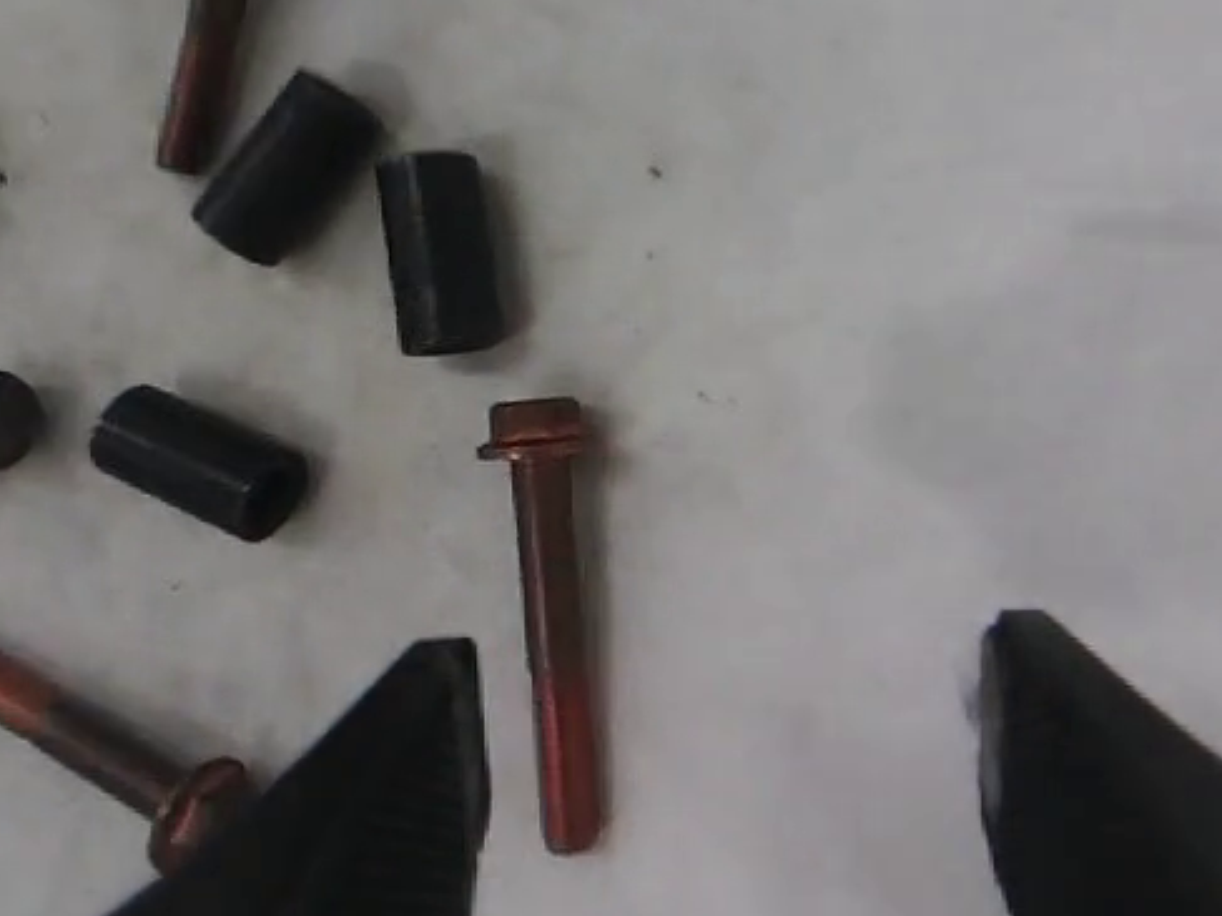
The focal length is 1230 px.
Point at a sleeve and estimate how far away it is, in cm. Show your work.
Pixel: (442, 247)
Edge pixels: (430, 152), (457, 354)
Apparent span = √((457 − 430)² + (354 − 152)²) = 204 px
True span ≈ 3.6 cm
Distance from the camera = focal length × true span ÷ apparent span = 1230 × 3.6 ÷ 204 = 21.7 cm
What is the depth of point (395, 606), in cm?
22.7
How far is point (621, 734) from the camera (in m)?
0.214
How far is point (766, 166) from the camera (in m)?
0.216
